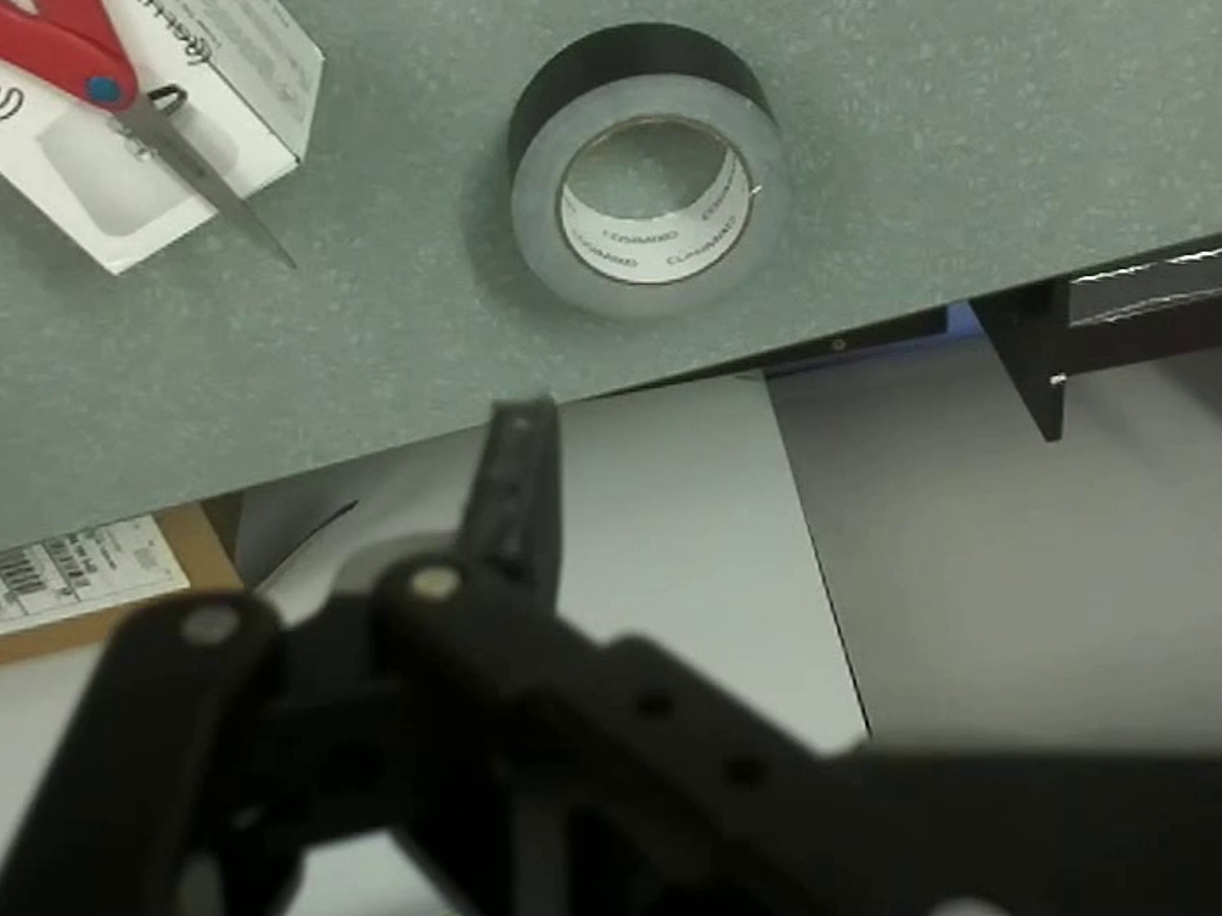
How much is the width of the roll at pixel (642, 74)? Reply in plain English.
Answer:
Width-wise, the roll at pixel (642, 74) comes in at 10.8 centimetres.
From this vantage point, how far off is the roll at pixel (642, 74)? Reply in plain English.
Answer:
From where the picture was taken, the roll at pixel (642, 74) is about 48.7 centimetres away.
